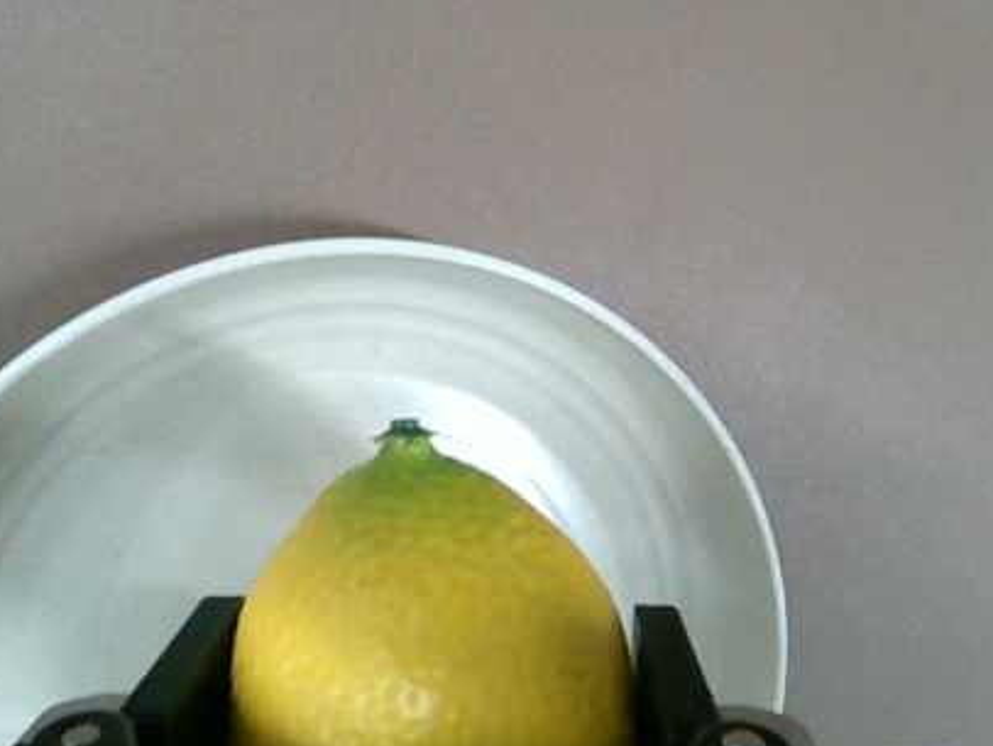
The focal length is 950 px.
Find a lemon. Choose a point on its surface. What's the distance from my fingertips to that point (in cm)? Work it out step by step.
Where the fingertips would meet: pixel (439, 672), depth ≈ 16.4 cm
Lemon: pixel (429, 686), depth ≈ 12.1 cm
Forward = object depth − fingertip depth = 12.1 − 16.4 = -4.3 cm
Right of the fingertips ≈ 0.1 cm
Down from the fingertips ≈ -1.5 cm
Total distance = √(forward² + right² + down²) = √((-4.3)² + 0.1² + (-1.5)²) = 4.6 cm
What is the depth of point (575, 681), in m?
0.128
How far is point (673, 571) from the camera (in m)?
0.221
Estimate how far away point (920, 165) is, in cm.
24.9
